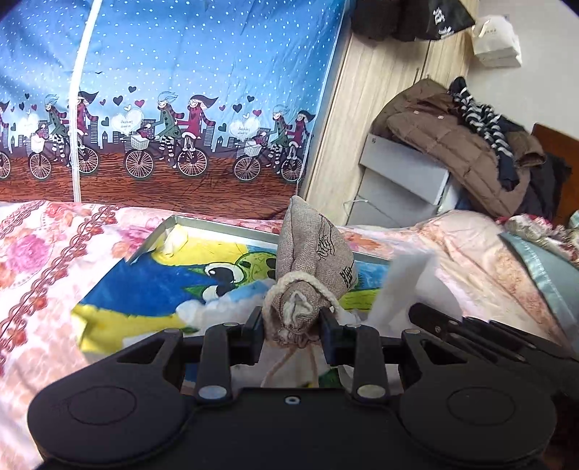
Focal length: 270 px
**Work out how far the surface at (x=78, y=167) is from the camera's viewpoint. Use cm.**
Roughly 65.5 centimeters

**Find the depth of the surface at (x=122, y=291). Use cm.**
Roughly 23.0 centimeters

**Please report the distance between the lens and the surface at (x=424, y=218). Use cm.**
Roughly 76.2 centimeters

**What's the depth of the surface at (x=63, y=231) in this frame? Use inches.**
Roughly 11.8 inches

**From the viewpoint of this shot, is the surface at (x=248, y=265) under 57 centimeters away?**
Yes

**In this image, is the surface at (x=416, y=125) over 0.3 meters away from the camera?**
Yes

